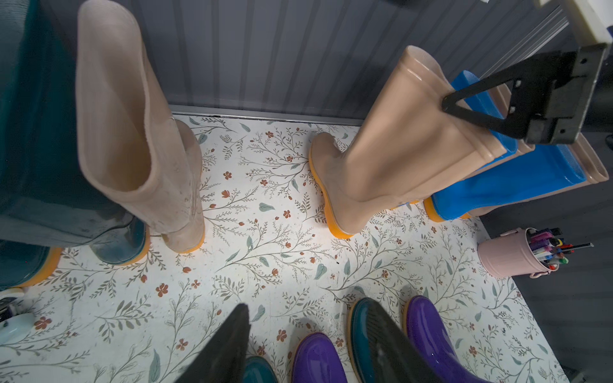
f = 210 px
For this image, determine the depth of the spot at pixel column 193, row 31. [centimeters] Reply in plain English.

The z-distance from the camera to the spot at pixel column 193, row 31 is 37.6 cm.

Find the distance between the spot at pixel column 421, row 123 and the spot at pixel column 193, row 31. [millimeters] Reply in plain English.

Straight-line distance, the spot at pixel column 421, row 123 to the spot at pixel column 193, row 31: 404 mm.

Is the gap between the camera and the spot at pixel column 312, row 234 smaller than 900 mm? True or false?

True.

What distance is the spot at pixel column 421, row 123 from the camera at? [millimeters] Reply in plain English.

Looking through the camera, the spot at pixel column 421, row 123 is about 281 mm away.

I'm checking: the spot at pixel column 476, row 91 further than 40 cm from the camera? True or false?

False.

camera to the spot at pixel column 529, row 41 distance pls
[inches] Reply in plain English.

The spot at pixel column 529, row 41 is at a depth of 22.0 in.

